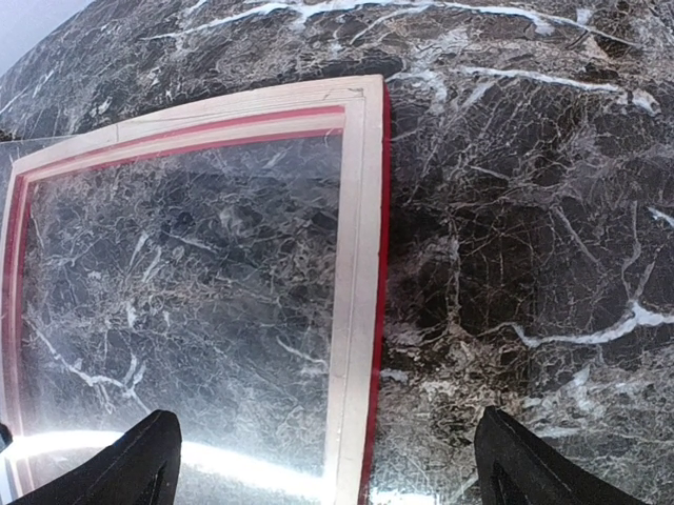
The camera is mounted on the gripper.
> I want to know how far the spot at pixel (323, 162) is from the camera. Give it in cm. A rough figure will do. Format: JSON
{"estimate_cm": 16}
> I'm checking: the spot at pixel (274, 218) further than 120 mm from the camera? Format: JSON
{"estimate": true}
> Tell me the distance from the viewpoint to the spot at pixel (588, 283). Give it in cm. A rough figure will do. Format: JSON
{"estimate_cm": 12}
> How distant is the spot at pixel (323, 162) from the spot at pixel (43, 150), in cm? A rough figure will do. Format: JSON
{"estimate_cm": 24}
